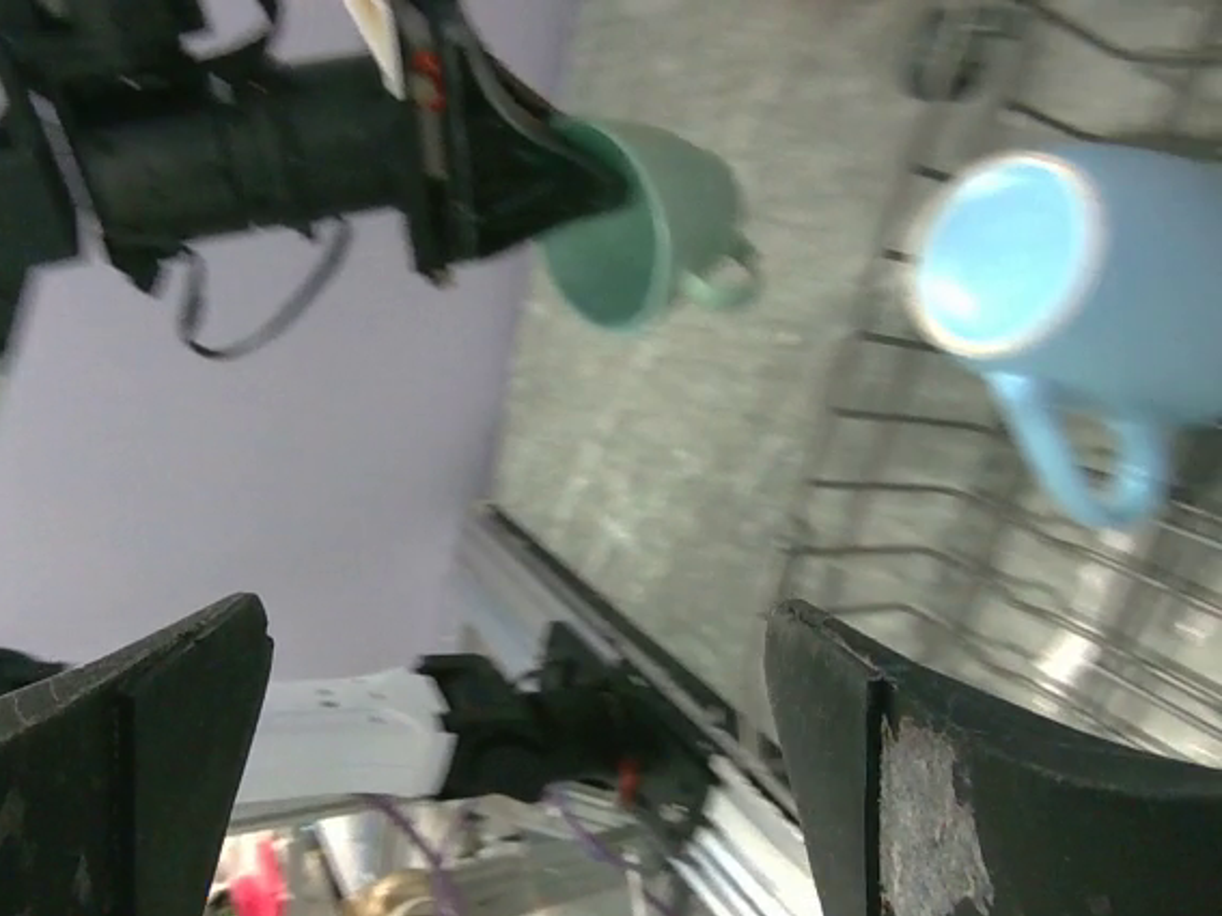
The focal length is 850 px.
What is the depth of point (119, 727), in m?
0.092
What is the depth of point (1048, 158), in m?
0.227
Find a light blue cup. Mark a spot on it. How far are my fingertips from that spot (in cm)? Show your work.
Where the fingertips would meet: at (530, 607), depth ≈ 14.9 cm
Light blue cup: at (1065, 270), depth ≈ 22.2 cm
Forward = object depth - fingertip depth = 22.2 - 14.9 = 7.3 cm
Right of the fingertips ≈ 14.0 cm
Down from the fingertips ≈ -8.0 cm
Distance = sqrt(forward^2 + right^2 + down^2) = sqrt(7.3^2 + 14.0^2 + (-8.0)^2) = 17.7 cm
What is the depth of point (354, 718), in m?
0.468
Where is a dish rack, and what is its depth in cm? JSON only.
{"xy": [927, 539], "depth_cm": 38.6}
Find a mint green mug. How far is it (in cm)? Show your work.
Location: (669, 246)
Edges: (645, 324), (661, 130)
Apparent span = sqrt((661 - 645)^2 + (324 - 130)^2) = 195 px
Physical span ≈ 7.0 cm
Depth = focal length * physical span / apparent span = 850 * 7.0 / 195 = 30.5 cm
